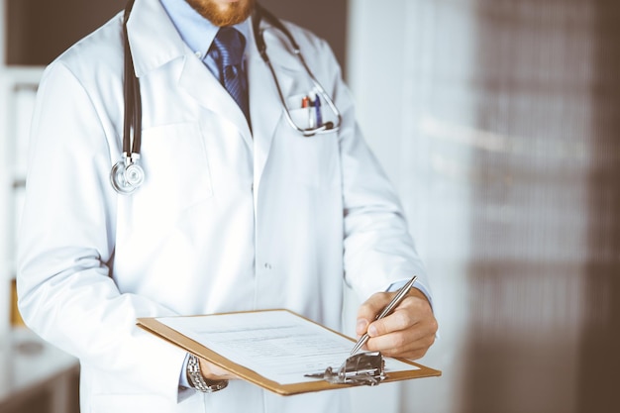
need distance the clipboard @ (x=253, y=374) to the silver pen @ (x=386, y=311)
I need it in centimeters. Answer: Looks like 21.2 centimeters.
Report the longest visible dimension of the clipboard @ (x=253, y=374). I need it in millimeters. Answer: 325 millimeters or so.
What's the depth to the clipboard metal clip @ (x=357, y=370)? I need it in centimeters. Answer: That's 111.0 centimeters.
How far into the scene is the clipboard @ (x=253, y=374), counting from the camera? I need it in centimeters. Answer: I'd estimate 108.3 centimeters.
